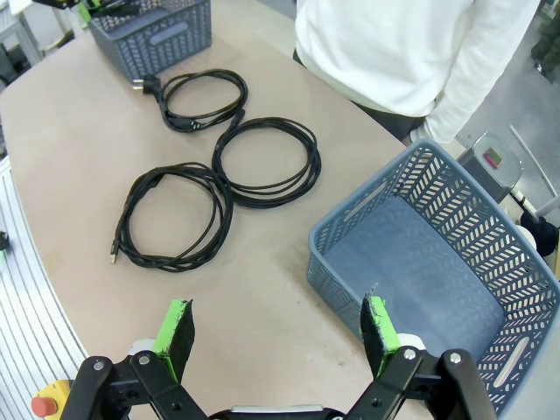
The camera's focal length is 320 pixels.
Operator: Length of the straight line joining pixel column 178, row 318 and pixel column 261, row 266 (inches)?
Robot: 12.0
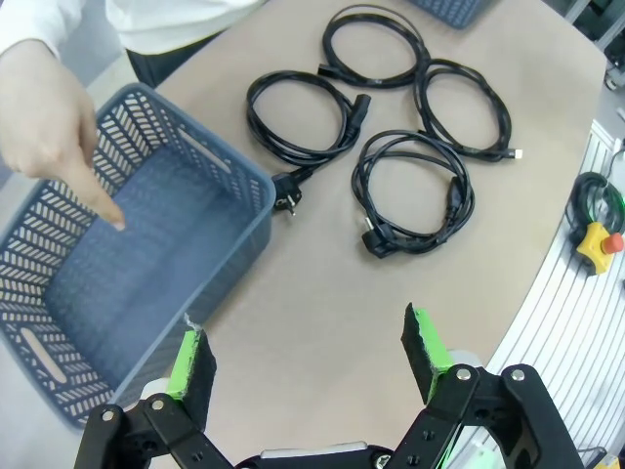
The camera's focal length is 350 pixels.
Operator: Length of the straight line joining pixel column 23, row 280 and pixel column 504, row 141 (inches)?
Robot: 26.8
